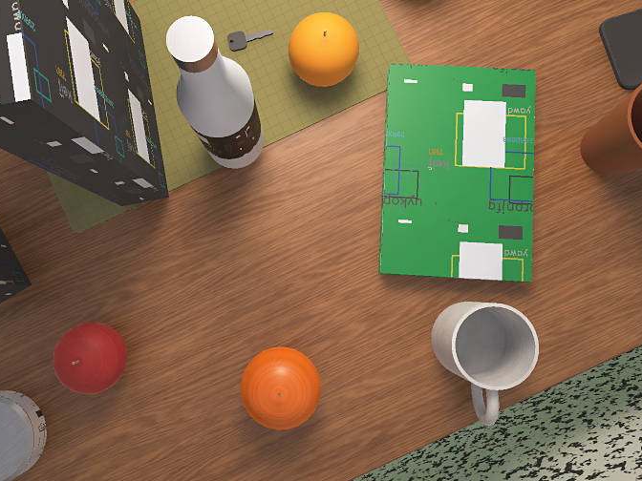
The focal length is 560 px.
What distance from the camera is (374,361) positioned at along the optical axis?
0.558 m

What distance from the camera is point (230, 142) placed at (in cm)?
47.5

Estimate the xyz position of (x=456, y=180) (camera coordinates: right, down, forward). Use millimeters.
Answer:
(133, -59, 558)

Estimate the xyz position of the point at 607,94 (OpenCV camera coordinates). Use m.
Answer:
(0.293, -0.150, 0.592)

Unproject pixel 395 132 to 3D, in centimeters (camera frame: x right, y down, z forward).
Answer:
(7.3, -10.8, 56.0)

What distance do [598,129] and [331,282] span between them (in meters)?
0.292

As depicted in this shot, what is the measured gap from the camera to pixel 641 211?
1.906 feet

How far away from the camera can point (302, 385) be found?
1.611 ft

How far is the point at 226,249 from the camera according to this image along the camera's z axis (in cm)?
56.4

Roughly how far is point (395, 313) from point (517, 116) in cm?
22.9

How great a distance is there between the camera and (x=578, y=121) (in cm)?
58.8

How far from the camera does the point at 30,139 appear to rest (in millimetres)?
327

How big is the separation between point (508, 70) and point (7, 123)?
0.465 m

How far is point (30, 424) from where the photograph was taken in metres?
0.510

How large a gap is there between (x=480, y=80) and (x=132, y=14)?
0.355 meters

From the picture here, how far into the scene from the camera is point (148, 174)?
0.493 metres

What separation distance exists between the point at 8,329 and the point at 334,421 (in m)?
0.344

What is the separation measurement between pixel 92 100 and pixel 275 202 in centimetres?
23.5
